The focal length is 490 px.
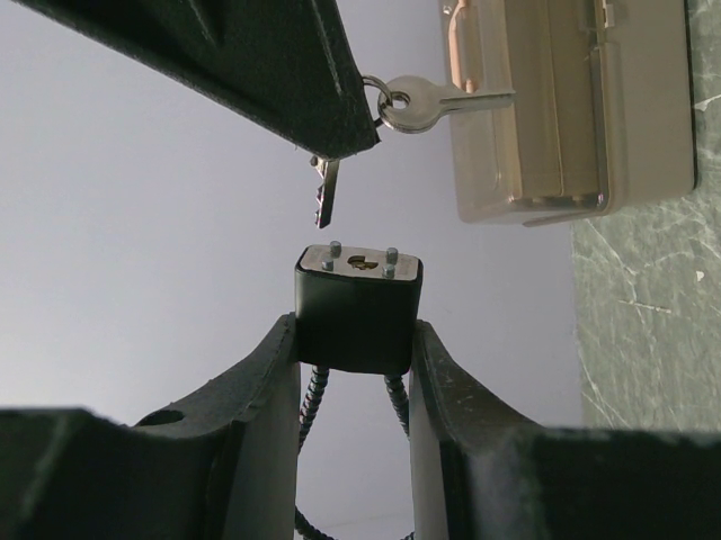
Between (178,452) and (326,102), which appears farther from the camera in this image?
(326,102)

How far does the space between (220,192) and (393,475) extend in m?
0.51

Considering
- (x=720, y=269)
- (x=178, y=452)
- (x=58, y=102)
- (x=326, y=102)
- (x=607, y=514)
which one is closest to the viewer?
(x=607, y=514)

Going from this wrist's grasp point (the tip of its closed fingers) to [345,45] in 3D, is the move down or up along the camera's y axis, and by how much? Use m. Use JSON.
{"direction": "up", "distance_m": 0.063}

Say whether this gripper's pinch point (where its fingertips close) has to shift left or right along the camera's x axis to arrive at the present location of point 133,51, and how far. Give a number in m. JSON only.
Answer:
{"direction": "left", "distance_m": 0.044}

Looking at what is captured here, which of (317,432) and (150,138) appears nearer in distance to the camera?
(150,138)

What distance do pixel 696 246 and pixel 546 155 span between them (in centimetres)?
19.7

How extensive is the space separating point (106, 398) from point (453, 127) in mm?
620

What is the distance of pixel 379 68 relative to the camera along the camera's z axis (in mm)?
739

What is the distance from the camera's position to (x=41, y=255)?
2.276 ft

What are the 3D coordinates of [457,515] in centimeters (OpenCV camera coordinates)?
(1.2, 3.1, 5.9)

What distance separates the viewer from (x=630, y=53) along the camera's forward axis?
47.1 cm

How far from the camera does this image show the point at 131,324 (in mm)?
711

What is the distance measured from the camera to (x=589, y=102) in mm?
485

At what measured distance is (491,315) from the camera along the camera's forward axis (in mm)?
775

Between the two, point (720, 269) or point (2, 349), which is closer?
point (720, 269)

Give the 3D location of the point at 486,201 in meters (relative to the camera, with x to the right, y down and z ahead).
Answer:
(0.147, -0.079, 0.562)

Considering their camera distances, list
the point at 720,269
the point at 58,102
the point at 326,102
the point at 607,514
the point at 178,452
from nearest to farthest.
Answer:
the point at 607,514, the point at 178,452, the point at 326,102, the point at 720,269, the point at 58,102

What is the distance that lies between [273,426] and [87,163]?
2.375 ft

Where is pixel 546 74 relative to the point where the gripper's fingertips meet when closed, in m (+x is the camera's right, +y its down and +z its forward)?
(0.188, -0.217, 0.334)

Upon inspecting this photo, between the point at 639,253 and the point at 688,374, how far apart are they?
0.516 ft

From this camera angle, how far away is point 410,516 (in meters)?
0.76

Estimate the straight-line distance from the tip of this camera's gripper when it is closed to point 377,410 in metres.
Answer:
0.65

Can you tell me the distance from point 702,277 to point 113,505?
601 mm

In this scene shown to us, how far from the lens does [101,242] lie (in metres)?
0.70

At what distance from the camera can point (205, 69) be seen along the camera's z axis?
97 millimetres

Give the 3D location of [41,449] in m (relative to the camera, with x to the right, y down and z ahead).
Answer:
(-0.023, 0.013, 0.036)
